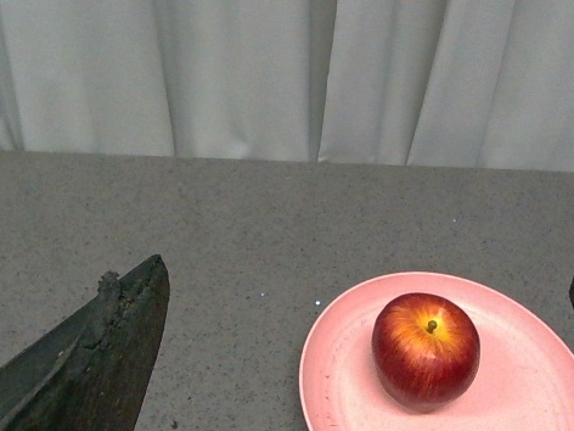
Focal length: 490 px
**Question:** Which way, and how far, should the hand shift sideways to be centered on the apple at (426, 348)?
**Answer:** 6.3 centimeters right

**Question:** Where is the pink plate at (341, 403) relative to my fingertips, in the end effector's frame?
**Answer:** 0.5 centimeters right, 26.2 centimeters down, 15.7 centimeters forward

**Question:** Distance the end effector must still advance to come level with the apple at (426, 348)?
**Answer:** 15.7 centimeters

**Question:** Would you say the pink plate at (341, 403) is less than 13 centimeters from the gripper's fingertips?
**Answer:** no

